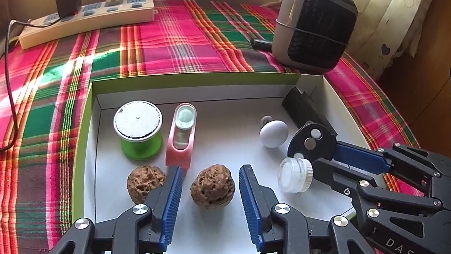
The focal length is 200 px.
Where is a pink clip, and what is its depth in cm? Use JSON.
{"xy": [180, 144], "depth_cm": 13.6}
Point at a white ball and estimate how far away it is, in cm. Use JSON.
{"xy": [275, 131], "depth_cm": 15.7}
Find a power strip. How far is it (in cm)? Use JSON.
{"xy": [95, 16], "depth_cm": 24.5}
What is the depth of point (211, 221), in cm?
12.5
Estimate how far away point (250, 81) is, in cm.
18.4
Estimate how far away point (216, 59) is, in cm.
24.4
